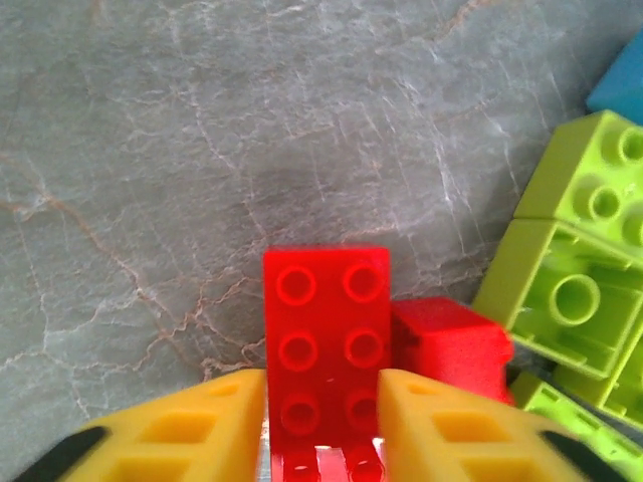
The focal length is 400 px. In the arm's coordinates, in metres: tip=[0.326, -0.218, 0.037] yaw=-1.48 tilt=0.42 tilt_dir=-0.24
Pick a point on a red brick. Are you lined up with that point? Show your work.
Red brick: at (327, 322)
Where the gripper would land: (320, 384)
Error right in the image ≈ 0.002 m
Error up in the image ≈ 0.015 m
Image right, in the arm's axes = (cos(yaw), sin(yaw)) = (cos(-1.48), sin(-1.48)) = (0.091, -0.996)
Image up, in the arm's axes = (-sin(yaw), cos(yaw)) = (0.996, 0.091)
Move = error right × image right + error up × image up = 0.002 × (0.091, -0.996) + 0.015 × (0.996, 0.091) = (0.015, -0.001) m
Goal = tip + move = (0.326, -0.218) + (0.015, -0.001) = (0.341, -0.219) m
Length of the move = √(0.015² + (-0.001)²) = 0.015 m
Lined up (within 0.02 m)? 0.015 < 0.02, so yes
